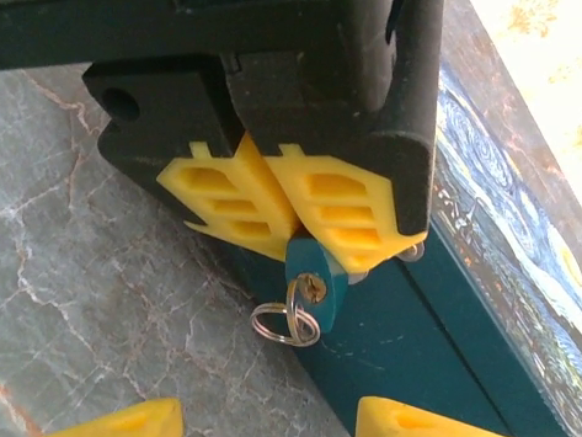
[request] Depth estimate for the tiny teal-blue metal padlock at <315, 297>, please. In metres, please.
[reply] It's 0.116 metres away.
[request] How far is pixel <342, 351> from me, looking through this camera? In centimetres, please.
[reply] 18.0 centimetres or so.
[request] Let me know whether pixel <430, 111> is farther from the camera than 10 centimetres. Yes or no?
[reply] no
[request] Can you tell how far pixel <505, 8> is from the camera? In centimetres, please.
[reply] That's 52.7 centimetres.
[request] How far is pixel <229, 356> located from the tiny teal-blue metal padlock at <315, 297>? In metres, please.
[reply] It's about 0.086 metres.
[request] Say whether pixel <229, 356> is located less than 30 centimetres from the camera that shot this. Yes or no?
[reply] yes
